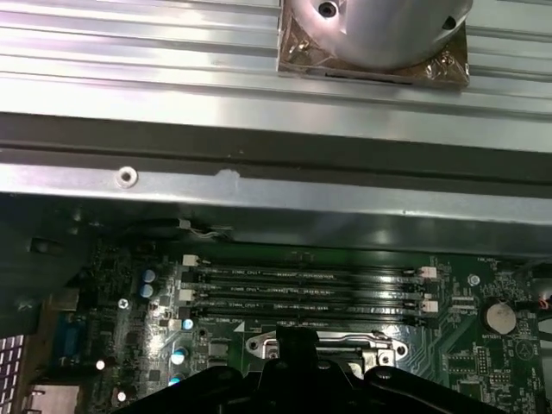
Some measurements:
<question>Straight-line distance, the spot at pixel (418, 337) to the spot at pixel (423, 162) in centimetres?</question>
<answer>17.9 centimetres.</answer>
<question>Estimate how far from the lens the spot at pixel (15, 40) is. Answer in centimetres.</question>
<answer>26.1 centimetres.</answer>
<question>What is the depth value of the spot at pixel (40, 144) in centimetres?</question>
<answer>7.8 centimetres.</answer>
